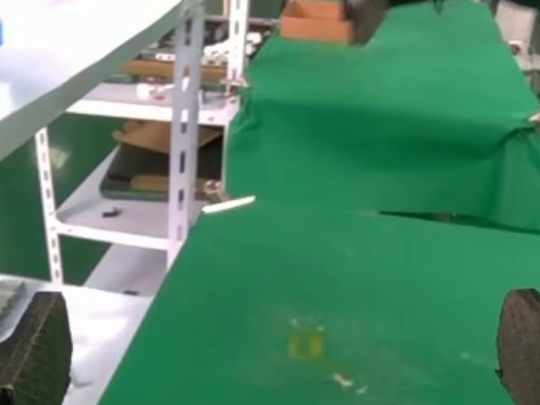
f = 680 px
Q: Estimate, in the real 3D scene, the distance from point [244, 70] to point [308, 303]. Report lengths in metres.
A: 0.82 meters.
Q: Which sits in front relative to the camera, point [244, 70] or point [34, 107]?
A: Point [34, 107].
Q: Estimate depth: point [179, 286]. Report lengths in metres.
A: 0.73 meters.
